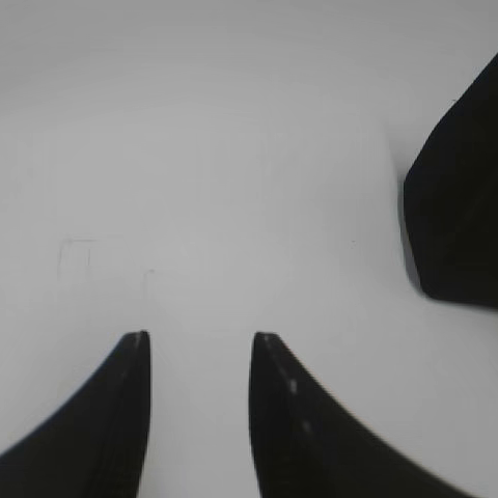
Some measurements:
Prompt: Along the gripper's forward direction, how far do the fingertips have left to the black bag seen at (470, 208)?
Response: 19.5 centimetres

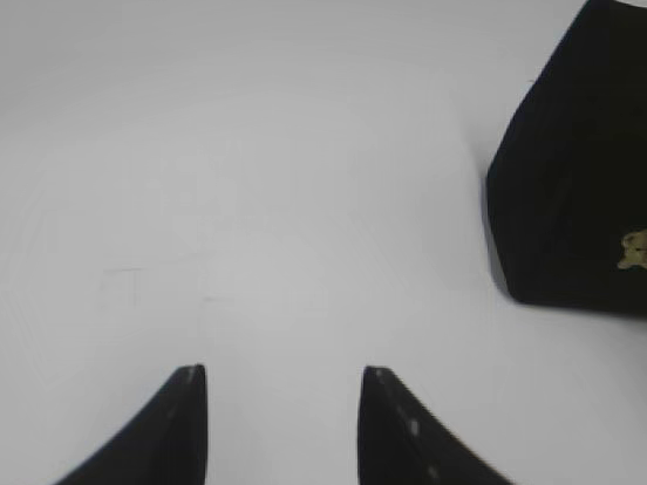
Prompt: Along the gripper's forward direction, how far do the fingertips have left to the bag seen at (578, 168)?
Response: 18.8 centimetres

